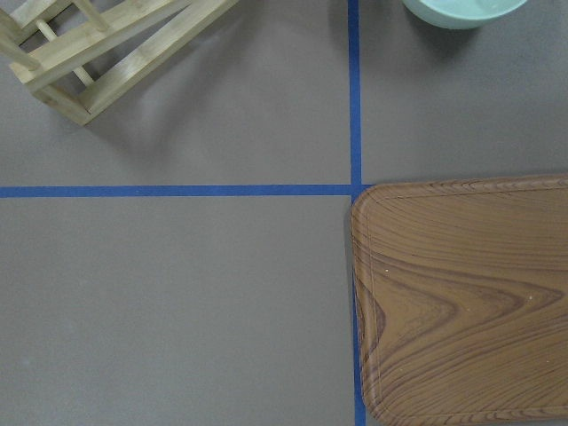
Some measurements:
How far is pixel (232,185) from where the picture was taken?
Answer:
That's 38.5 centimetres.
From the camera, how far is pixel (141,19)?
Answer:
Roughly 31.7 centimetres.
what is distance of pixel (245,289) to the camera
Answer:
Around 37.9 centimetres.
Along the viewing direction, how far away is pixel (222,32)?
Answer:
Close to 39.3 centimetres.
